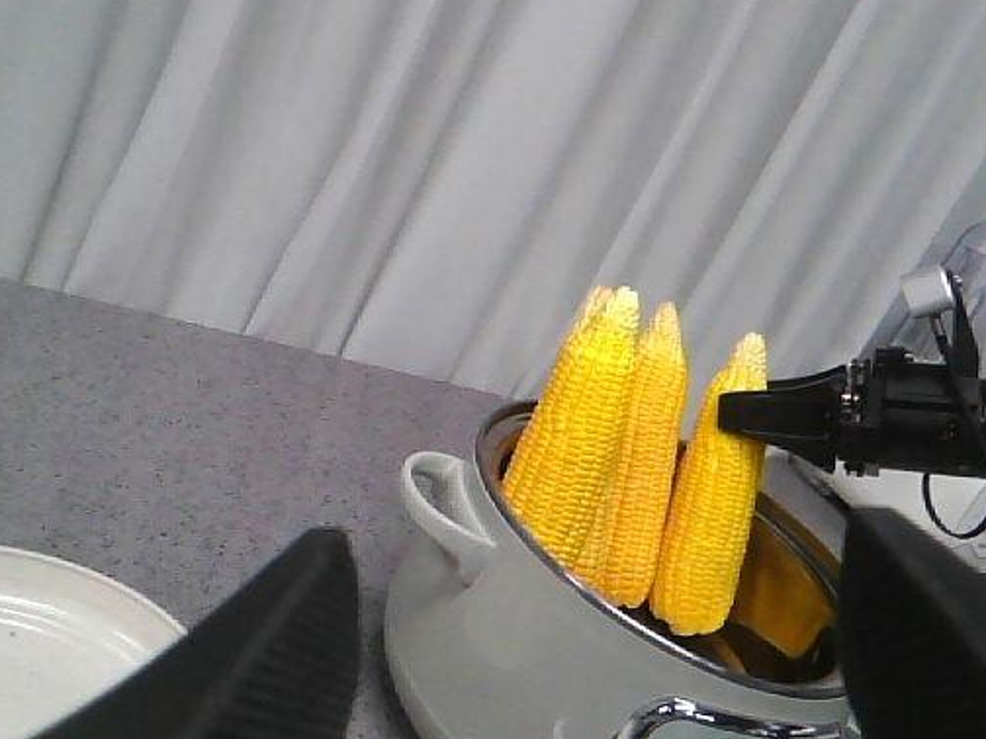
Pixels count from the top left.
The pot at (523,695) sideways from the fingers: how far? 0.027 m left.
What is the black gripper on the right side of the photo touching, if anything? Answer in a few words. An ear of corn
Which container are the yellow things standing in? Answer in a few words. The grey pot
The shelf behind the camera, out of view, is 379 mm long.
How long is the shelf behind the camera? The shelf behind the camera is 379 mm long.
tell me up or down in the wrist image to point at the pot at (523,695) Down.
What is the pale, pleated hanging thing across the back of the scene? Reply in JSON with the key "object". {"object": "curtain"}
